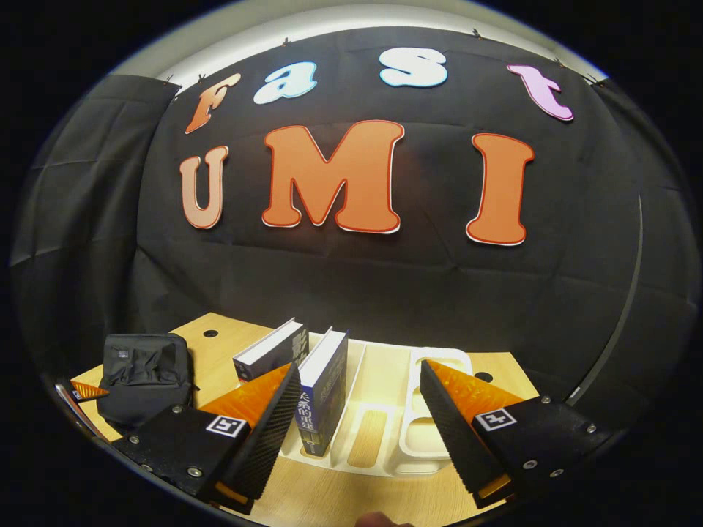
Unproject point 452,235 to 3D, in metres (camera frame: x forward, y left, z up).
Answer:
(0.494, -0.227, 0.073)

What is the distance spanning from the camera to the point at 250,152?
0.56 metres

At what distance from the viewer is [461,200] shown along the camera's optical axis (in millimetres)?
460

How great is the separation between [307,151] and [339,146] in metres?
0.08

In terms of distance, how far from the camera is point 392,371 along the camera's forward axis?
1.263 feet

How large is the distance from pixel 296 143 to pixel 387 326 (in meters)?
0.60

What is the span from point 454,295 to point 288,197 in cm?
50.0

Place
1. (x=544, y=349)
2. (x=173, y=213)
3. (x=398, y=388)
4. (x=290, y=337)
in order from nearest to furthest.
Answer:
(x=290, y=337) < (x=398, y=388) < (x=544, y=349) < (x=173, y=213)

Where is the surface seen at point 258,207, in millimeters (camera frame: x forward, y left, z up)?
(602, 259, 178)

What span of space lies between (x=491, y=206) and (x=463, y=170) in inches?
4.37

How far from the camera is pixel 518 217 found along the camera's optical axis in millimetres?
435

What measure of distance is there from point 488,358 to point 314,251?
24.21 inches

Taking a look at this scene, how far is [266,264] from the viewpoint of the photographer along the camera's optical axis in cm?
65.9

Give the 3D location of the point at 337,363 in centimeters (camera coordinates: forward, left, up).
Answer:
(31.2, 2.0, -16.4)

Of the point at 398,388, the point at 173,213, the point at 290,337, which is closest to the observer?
the point at 290,337

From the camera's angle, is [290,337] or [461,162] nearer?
[290,337]

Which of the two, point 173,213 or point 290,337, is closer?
point 290,337

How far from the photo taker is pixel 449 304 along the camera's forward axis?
556 mm

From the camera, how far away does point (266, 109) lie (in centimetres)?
50.8

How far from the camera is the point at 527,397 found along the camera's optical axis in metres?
0.36

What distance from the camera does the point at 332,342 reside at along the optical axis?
12.47 inches

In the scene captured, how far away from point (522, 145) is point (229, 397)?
67.9 cm

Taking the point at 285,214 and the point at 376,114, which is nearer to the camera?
the point at 376,114
